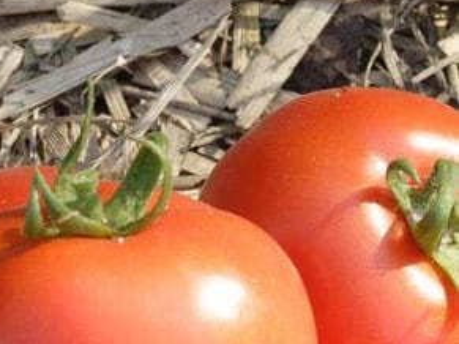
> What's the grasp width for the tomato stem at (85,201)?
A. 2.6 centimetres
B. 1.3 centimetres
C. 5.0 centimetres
A.
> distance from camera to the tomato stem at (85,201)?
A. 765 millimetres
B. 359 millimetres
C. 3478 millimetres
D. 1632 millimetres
B.
